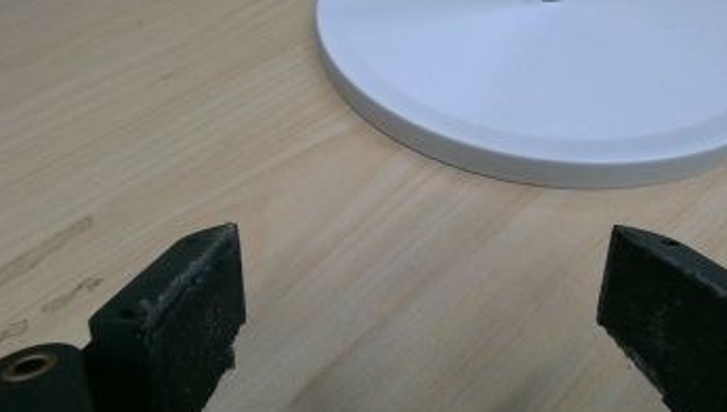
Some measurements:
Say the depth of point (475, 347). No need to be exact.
12 centimeters.
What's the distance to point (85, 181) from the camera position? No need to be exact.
18 centimeters.
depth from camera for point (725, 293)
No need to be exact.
7 centimeters.
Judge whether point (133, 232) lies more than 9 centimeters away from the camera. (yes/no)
Yes.
